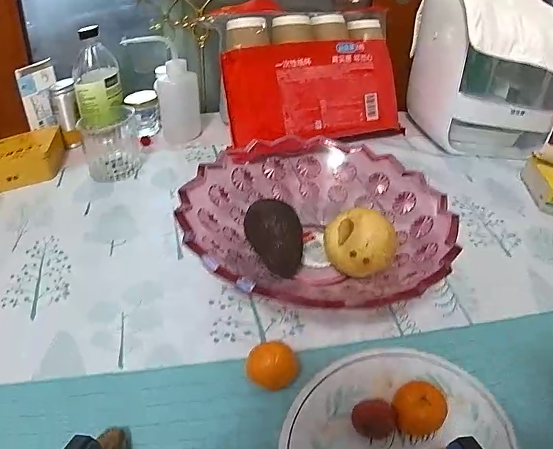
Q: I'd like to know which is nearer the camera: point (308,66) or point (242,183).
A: Point (242,183)
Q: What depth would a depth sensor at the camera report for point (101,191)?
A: 0.546 metres
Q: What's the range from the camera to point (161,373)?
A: 0.330 metres
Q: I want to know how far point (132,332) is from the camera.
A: 0.363 metres
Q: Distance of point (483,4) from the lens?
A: 0.502 metres
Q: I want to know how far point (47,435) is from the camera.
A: 0.275 metres
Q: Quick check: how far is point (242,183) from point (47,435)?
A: 0.330 metres
